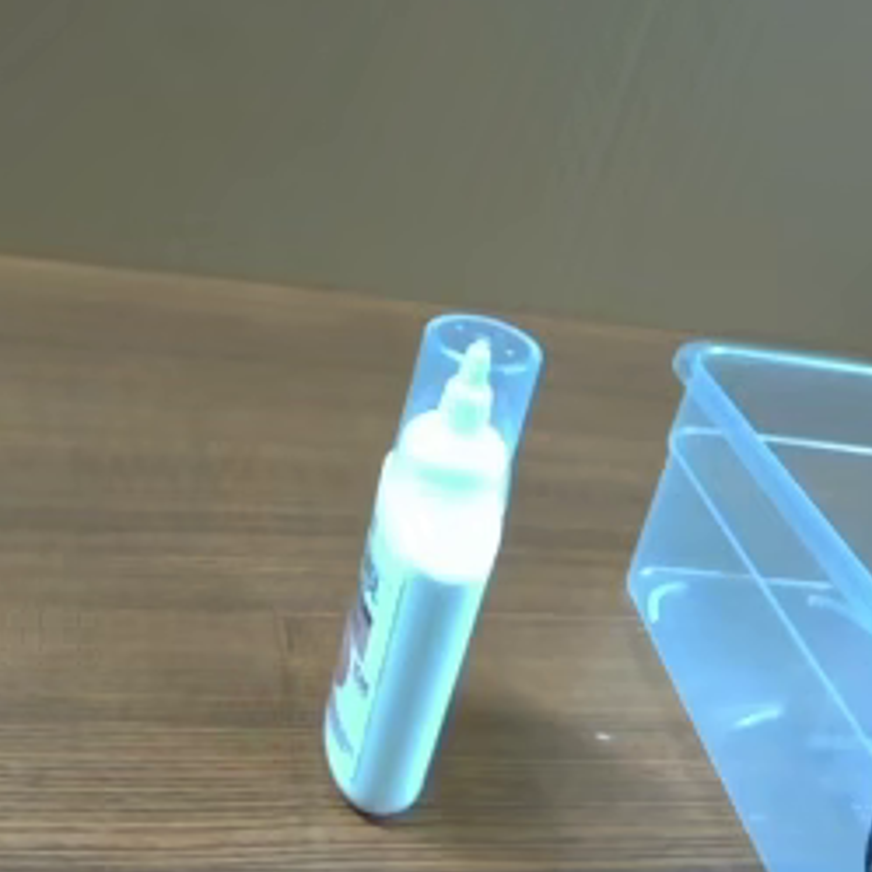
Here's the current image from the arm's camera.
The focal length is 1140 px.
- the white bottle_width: 0.030 metres
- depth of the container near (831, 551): 0.294 metres
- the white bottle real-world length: 0.139 metres
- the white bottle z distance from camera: 0.275 metres
